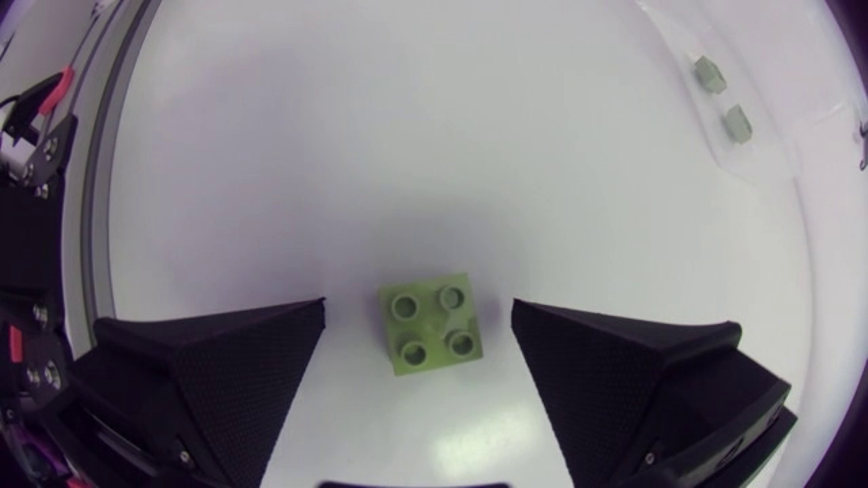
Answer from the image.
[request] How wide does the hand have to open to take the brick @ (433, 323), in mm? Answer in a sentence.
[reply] From the image, the width of the brick @ (433, 323) is estimated at 32 millimeters.
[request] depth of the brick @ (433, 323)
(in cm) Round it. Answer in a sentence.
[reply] In this image, the depth of the brick @ (433, 323) is roughly 10 centimeters.
